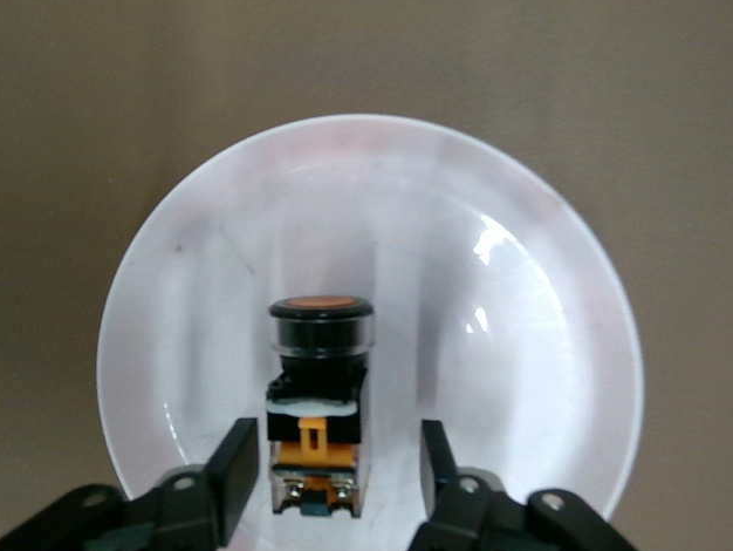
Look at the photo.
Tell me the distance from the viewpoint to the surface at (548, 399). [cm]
Approx. 15.7 cm
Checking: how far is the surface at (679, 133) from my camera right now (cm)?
Approx. 14.8 cm
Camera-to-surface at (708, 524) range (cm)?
Approx. 16.2 cm
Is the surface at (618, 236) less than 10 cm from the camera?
No
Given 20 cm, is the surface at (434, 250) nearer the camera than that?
Yes
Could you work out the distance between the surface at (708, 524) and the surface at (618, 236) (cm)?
Approx. 11.2 cm
